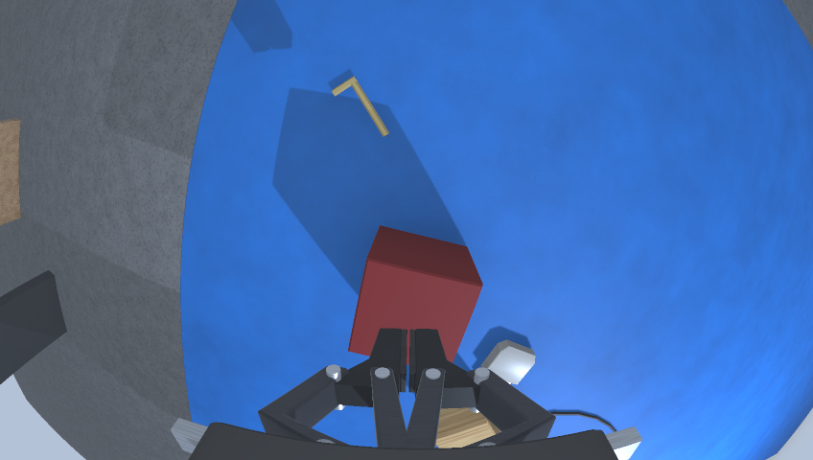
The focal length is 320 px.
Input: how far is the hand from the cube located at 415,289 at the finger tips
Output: Straight-line range from the fingertips to the cube located at 415,289: 0.030 meters.
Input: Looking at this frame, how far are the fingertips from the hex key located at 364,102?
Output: The hex key located at 364,102 lies roughly 0.128 meters from the fingertips.
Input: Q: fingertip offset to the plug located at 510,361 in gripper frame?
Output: From the current fingertip position, the plug located at 510,361 is reached by moving 0.073 meters right, 0.076 meters down and 0.074 meters forward.
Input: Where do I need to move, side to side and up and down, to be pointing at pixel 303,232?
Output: Lining the jaws up with pixel 303,232 requires a translation of 0.068 meters left and 0.017 meters up.
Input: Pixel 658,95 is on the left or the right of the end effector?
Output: Horizontally, pixel 658,95 is offset from the gripper to the right.
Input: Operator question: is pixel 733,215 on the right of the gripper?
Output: yes
